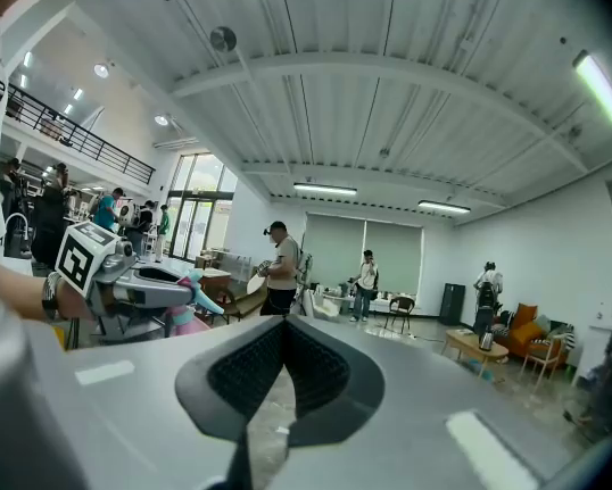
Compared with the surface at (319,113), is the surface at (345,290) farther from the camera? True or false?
true
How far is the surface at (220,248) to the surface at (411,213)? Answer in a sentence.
From the surface at (220,248) to the surface at (411,213) it is 594 cm.
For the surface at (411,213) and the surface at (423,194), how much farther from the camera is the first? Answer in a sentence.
The depth of the surface at (411,213) exceeds that of the surface at (423,194) by 118 cm.
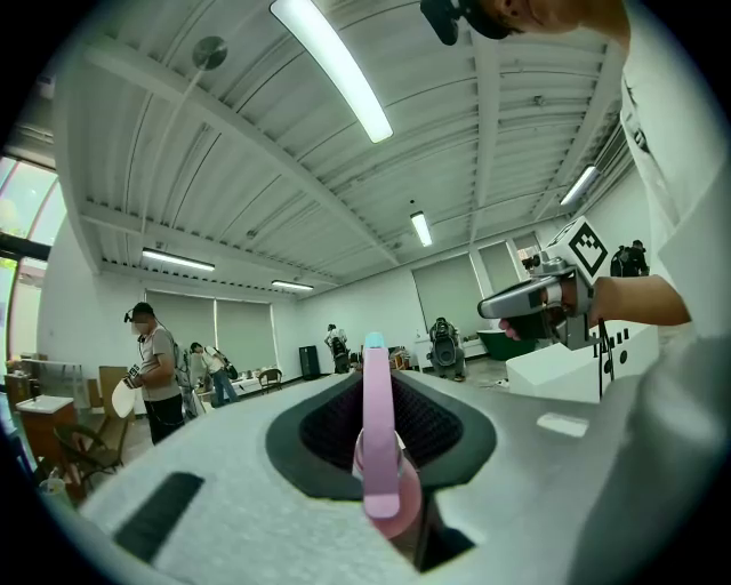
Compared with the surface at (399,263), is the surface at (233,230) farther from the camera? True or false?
false
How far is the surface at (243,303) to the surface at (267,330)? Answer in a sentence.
From the surface at (243,303) to the surface at (267,330) it is 112 cm.
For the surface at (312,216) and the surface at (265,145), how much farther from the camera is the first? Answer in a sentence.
The depth of the surface at (312,216) exceeds that of the surface at (265,145) by 131 cm.
